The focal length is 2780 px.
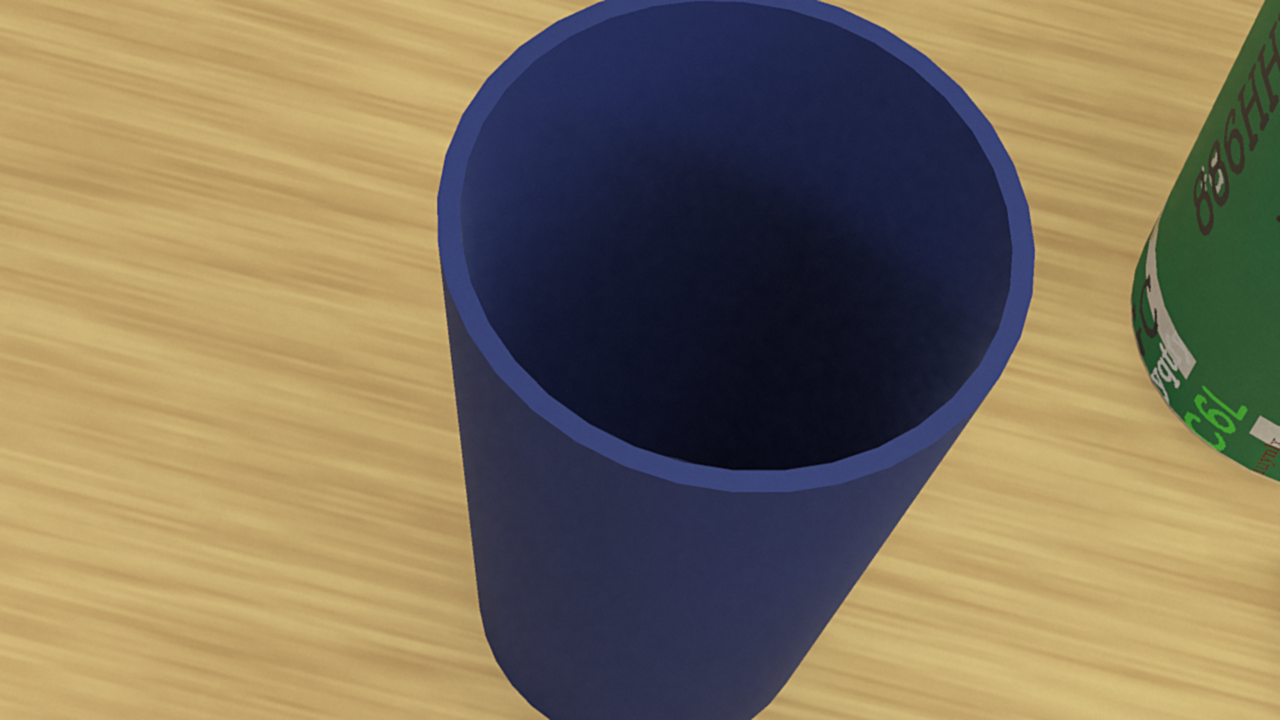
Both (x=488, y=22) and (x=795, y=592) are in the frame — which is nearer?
(x=795, y=592)

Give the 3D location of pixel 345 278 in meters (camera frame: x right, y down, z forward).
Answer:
(-0.051, -0.014, 0.481)

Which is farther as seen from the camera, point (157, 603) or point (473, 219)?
point (157, 603)

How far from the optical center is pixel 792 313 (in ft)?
1.394

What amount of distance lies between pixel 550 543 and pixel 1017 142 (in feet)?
0.557

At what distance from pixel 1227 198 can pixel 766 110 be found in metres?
0.089

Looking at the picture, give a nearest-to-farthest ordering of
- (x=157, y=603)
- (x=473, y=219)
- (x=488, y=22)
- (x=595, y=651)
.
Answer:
(x=473, y=219)
(x=595, y=651)
(x=157, y=603)
(x=488, y=22)

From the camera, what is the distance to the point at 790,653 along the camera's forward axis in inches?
16.36

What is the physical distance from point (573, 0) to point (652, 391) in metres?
0.098

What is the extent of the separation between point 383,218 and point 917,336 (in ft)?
0.412

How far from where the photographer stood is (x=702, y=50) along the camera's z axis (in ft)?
1.262

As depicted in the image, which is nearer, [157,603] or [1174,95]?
[157,603]

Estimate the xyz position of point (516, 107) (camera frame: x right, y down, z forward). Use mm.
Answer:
(-17, -34, 372)

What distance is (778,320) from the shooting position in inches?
16.86

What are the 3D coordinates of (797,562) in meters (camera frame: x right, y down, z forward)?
(0.021, 0.027, 0.367)

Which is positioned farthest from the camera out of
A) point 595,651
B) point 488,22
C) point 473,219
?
point 488,22

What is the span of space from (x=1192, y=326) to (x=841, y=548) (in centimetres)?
11.8

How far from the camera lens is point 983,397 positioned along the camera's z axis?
13.79 inches

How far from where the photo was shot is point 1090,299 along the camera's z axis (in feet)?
1.625

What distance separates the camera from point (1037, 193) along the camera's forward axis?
1.658ft

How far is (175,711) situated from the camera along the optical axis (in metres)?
0.438

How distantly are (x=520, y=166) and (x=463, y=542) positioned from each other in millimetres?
95

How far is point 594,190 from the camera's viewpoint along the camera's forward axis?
0.403m
